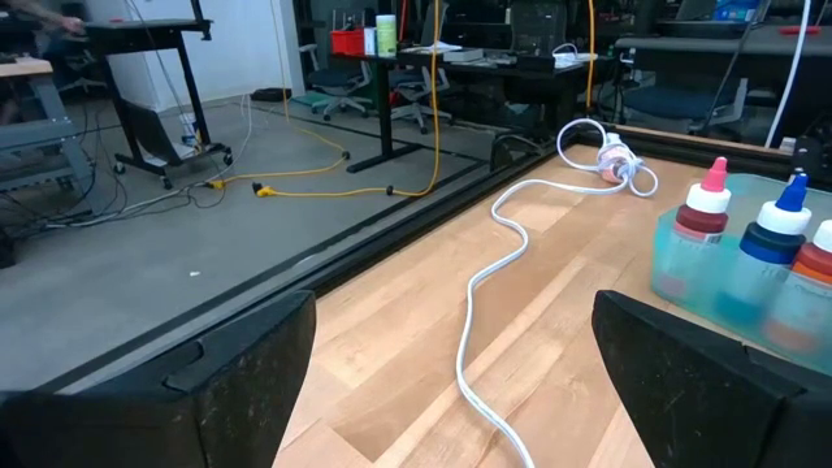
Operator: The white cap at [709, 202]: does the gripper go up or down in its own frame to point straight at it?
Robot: Down
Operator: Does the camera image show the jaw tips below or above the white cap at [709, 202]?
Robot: Below
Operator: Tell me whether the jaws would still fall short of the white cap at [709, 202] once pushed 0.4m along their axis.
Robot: No
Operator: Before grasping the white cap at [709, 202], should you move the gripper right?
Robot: Yes
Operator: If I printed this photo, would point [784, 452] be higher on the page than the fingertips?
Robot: No
